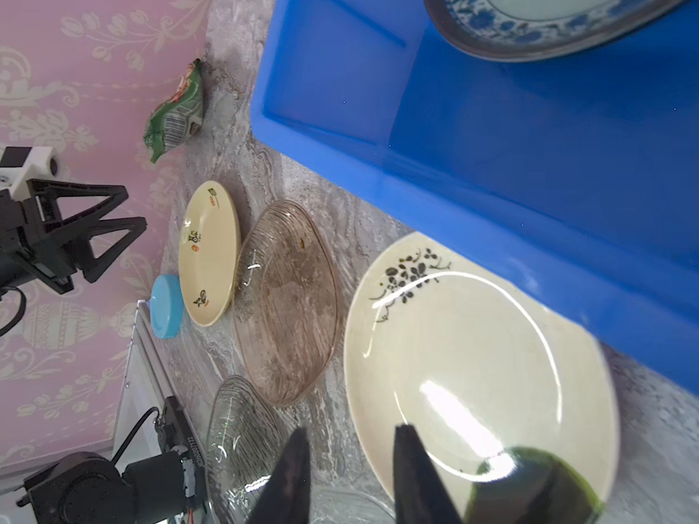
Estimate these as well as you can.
(1) Suppose the bin near (654, 263) gets flicked horizontally so it leaves the picture as soon as possible. Does it go left or right?
Solution: Right.
(2) Suppose a robot must pull the bin near (654, 263), not push it, so it lines up with the image centre. Which side of the bin near (654, 263) should the gripper hold, left or right?
Solution: Left.
(3) Which side of the frame should the arm head for if it wants to touch the flowered cream plate near (480, 369): right or left?
Solution: Right.
(4) Going by the picture, should the flowered cream plate near (480, 369) be shifted left or right to make it less off-centre?
Solution: Left.
